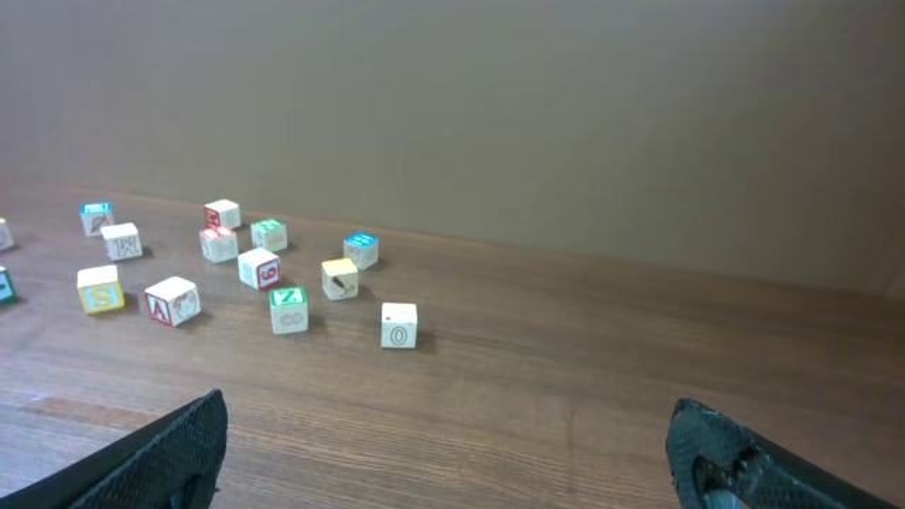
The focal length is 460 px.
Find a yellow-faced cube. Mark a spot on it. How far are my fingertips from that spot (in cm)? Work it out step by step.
Where the fingertips would meet: pixel (447, 421), depth ≈ 9.5 cm
Yellow-faced cube: pixel (99, 280), depth ≈ 40.5 cm
Forward = object depth − fingertip depth = 40.5 − 9.5 = 31.0 cm
Right of the fingertips ≈ -31.1 cm
Down from the fingertips ≈ -1.0 cm
Total distance = √(forward² + right² + down²) = √(31.0² + (-31.1)² + (-1.0)²) = 43.9 cm
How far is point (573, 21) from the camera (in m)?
0.511
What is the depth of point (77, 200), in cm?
63.3
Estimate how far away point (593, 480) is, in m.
0.302
